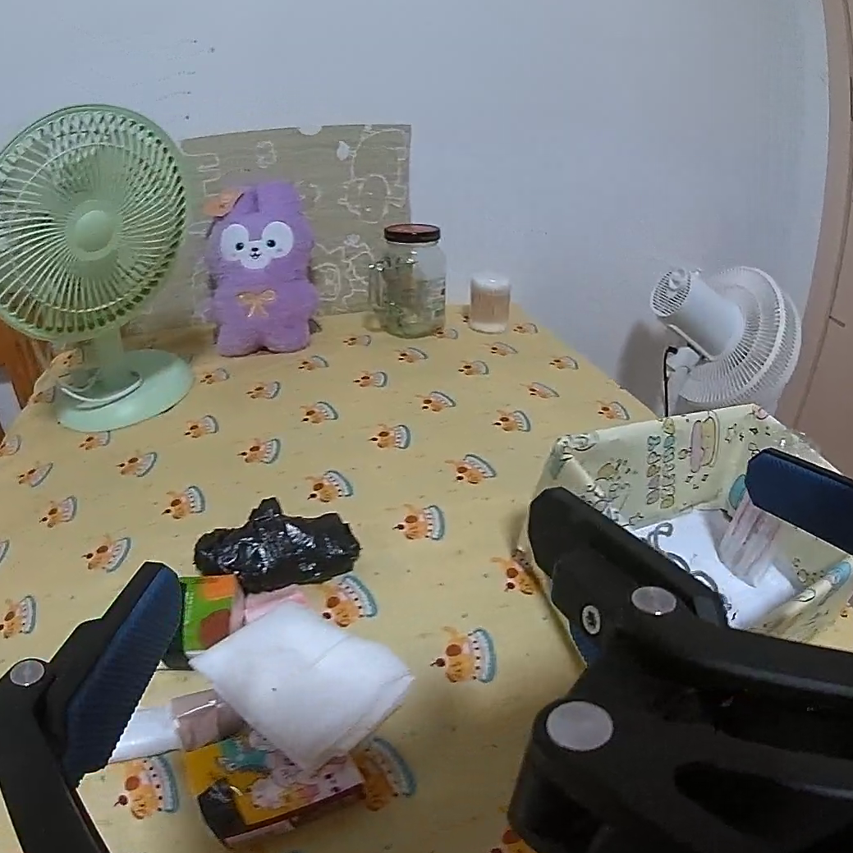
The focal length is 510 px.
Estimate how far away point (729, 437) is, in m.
0.296
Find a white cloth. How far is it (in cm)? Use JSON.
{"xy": [305, 683], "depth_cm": 20.0}
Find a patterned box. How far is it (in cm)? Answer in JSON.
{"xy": [646, 453], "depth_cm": 28.1}
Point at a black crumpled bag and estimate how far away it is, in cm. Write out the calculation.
Pixel: (281, 548)
Edge pixels: (193, 556), (352, 531)
Span in pixels = √((352 - 193)² + (556 - 531)²) = 161 px
Real span ≈ 10.3 cm
Depth = focal length × real span / span in pixels = 510 × 10.3 / 161 = 32.6 cm
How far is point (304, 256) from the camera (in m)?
0.599
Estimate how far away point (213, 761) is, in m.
0.185
